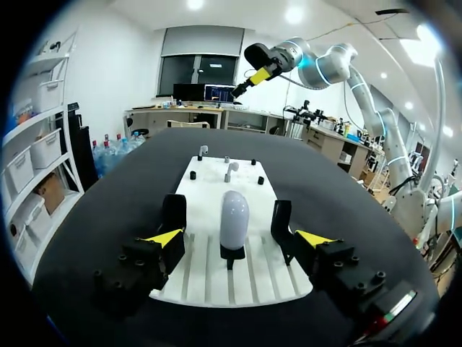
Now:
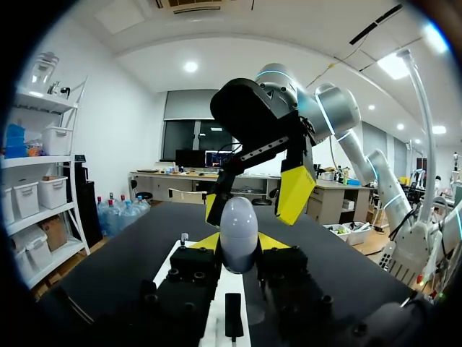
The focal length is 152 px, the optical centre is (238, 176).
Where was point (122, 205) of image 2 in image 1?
[118, 144]
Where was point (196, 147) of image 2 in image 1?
[195, 80]
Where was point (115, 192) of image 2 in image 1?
[111, 133]
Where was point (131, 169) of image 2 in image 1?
[126, 108]
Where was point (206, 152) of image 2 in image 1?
[206, 86]
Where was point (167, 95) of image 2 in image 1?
[165, 32]
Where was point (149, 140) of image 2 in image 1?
[144, 77]
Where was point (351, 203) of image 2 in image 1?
[348, 157]
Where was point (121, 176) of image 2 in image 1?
[116, 116]
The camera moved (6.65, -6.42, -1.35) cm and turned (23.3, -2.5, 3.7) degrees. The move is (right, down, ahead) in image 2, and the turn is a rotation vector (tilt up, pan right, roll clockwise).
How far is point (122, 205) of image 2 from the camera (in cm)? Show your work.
Match in image 1: (118, 144)
Lens distortion: too large to triangulate
Estimated depth ≈ 138.1 cm
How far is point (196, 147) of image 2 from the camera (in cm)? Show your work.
Match in image 1: (195, 80)
Lens distortion: too large to triangulate
Estimated depth ≈ 294.3 cm
